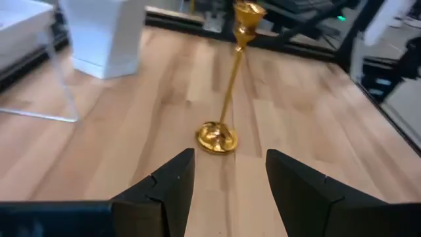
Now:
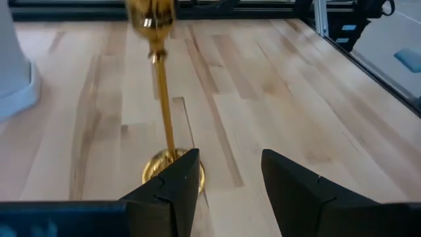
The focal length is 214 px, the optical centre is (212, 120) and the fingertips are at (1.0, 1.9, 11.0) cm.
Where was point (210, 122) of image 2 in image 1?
[247, 115]
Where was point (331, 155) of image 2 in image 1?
[334, 160]
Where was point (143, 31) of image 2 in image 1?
[237, 35]
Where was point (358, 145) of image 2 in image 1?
[359, 162]
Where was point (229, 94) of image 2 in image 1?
[266, 101]
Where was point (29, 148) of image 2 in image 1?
[127, 100]
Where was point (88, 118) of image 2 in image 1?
[166, 90]
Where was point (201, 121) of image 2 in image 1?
[241, 113]
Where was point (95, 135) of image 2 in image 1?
[169, 100]
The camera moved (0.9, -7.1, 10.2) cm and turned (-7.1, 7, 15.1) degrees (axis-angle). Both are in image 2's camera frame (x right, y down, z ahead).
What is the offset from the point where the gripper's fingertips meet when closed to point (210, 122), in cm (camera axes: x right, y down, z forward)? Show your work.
Same point in image 1: (247, 115)
Lens distortion: small
Without the rotation = (247, 115) rotated by (7.1, -7, -15.1) degrees = (215, 83)
Shift in y = 83 - 122 = -39 px
Pixels from centre = 83 - 120 = -37 px
Depth = (focal length * move down - pixels from centre * move ahead) / shift = (214 * (-7.1) - (-37) * 10.2) / (-39) = (-1519.4 - (-377.4)) / (-39) = -1142 / (-39) = 29.3 cm
Right of the camera = (x - centre x) * depth / focal length = (210 - 212) * 29.3 / 214 = -0.3 cm
Down from the camera = (y - centre y) * depth / focal length = (122 - 120) * 29.3 / 214 = 0.3 cm
From the fingertips = (right, down, depth) - fingertips = (-0.3, 0.3, 29.3) - (1.0, 1.9, 11.0) = (-1.3, -1.6, 18.3) cm
Between the fingers? no
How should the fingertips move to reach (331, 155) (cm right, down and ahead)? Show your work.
Same point in image 1: (334, 160)
Lens distortion: small
Without the rotation = (334, 160) rotated by (7.1, -7, -15.1) degrees = (303, 104)
Shift in y = 104 - 155 = -51 px
Pixels from centre = 104 - 120 = -16 px
Depth = (focal length * move down - pixels from centre * move ahead) / shift = (214 * (-7.1) - (-16) * 10.2) / (-51) = (-1519.4 - (-163.2)) / (-51) = -1356.2 / (-51) = 26.6 cm
Right of the camera ~ 15.0 cm
Down from the camera ~ 4.4 cm
From the fingertips = (right, down, depth) - fingertips = (15.0, 4.4, 26.6) - (1.0, 1.9, 11.0) = (14.0, 2.5, 15.6) cm
Between the fingers? no
